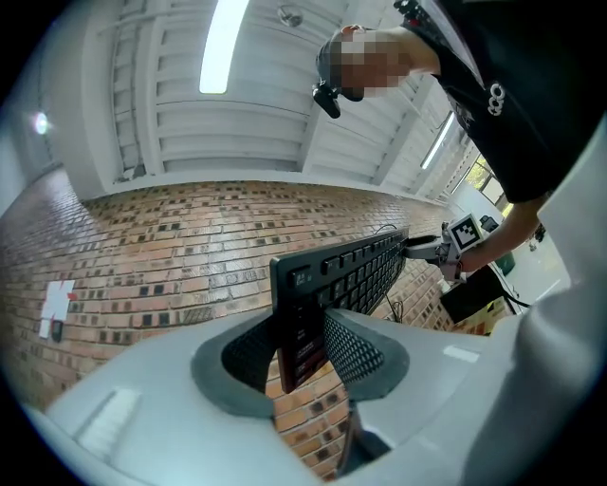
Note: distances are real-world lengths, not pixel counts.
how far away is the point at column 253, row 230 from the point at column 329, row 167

approximately 1.640 m

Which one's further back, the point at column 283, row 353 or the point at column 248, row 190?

the point at column 248, row 190

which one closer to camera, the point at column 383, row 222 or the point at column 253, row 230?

the point at column 253, row 230

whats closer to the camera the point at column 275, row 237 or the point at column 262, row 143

the point at column 275, row 237

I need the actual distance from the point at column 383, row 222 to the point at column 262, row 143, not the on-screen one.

approximately 1.500 m

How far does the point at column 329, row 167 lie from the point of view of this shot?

approximately 1.904 m

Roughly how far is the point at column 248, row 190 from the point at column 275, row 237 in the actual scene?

approximately 0.521 m

